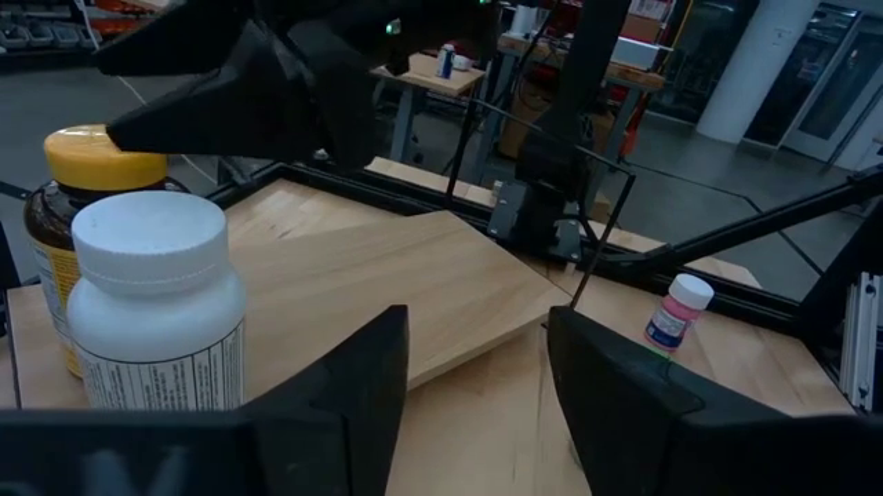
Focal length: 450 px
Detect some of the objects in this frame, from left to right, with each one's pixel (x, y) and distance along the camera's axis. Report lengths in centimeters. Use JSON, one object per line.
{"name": "brown bottle yellow cap", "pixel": [84, 157], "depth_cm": 19.5}
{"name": "white plastic bottle", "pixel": [156, 310], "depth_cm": 16.5}
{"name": "wooden board", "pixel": [465, 295], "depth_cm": 40.1}
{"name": "small pink bottle", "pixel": [689, 295], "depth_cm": 44.8}

